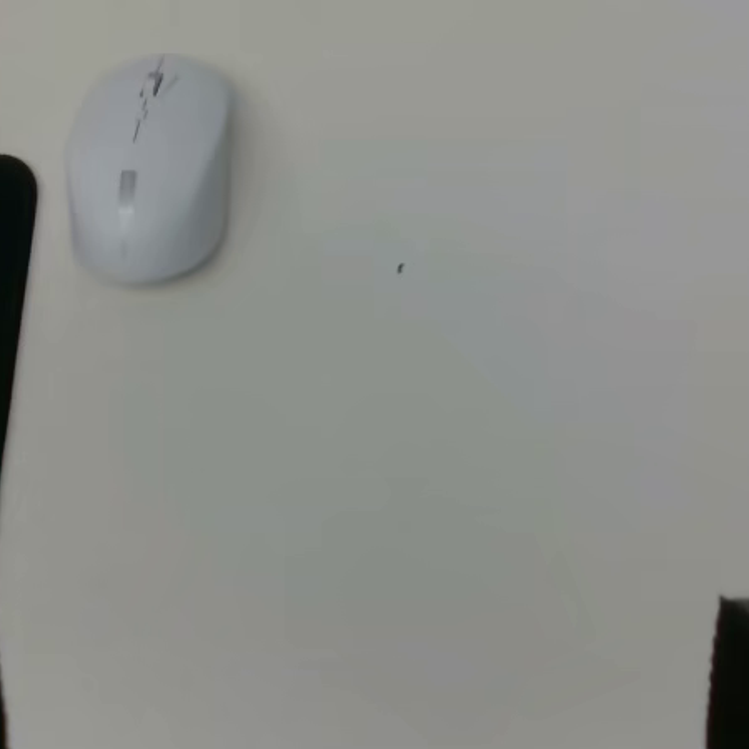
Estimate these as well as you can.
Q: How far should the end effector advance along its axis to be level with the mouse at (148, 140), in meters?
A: Approximately 0.283 m.
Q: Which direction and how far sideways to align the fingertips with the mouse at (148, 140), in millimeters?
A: Left 66 mm.
